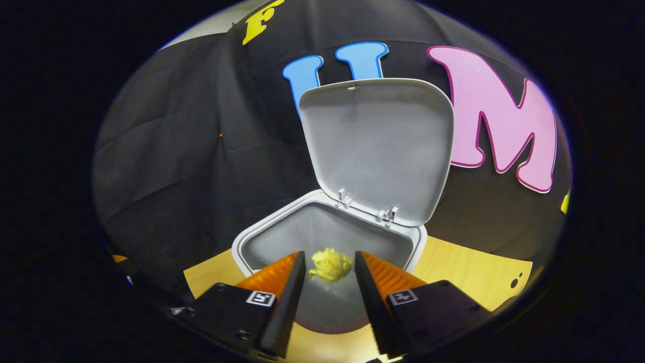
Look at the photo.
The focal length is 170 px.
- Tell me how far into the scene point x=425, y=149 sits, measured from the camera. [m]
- The camera is 0.14 m from point x=425, y=149.
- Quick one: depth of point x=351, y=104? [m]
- Close to 0.16 m.
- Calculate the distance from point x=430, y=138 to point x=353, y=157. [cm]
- My estimate is 10 cm.
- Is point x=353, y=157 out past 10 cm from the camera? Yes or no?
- Yes.
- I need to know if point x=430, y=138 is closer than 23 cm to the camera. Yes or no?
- Yes.
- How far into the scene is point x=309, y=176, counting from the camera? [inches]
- Around 23 in.
